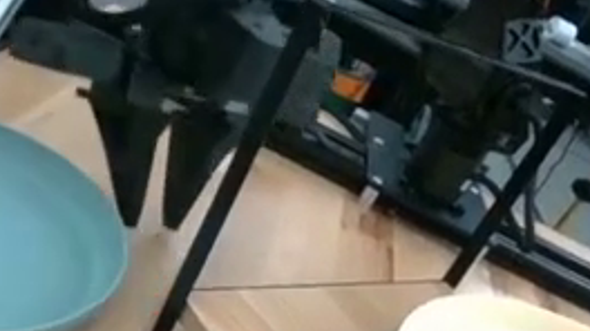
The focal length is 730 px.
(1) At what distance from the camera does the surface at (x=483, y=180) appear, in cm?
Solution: 63.1
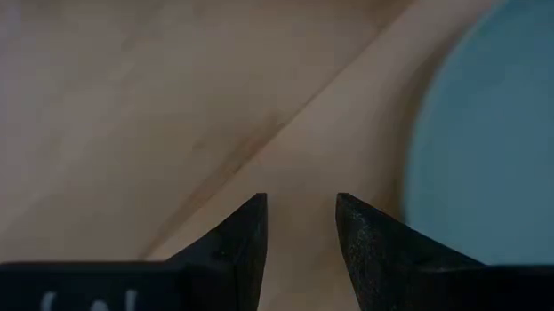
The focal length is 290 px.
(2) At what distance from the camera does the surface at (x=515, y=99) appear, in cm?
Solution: 14.4
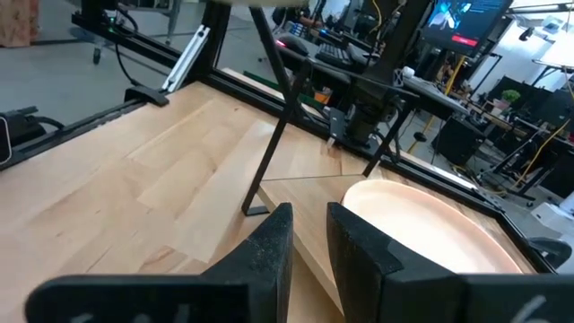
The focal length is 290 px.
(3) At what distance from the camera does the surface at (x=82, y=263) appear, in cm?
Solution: 20.9
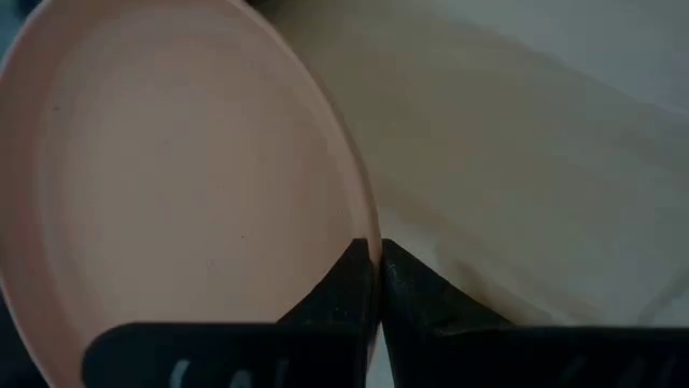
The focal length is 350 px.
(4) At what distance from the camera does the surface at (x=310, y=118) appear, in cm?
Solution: 11.9
